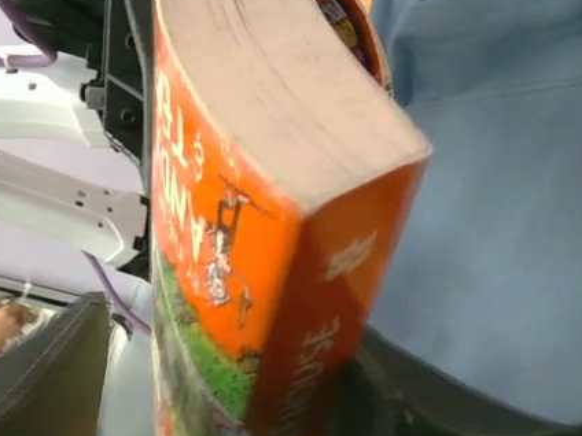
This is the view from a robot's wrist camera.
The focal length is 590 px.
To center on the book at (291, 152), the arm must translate right.
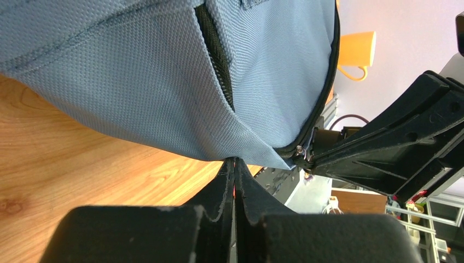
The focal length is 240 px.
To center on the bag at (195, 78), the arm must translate left.
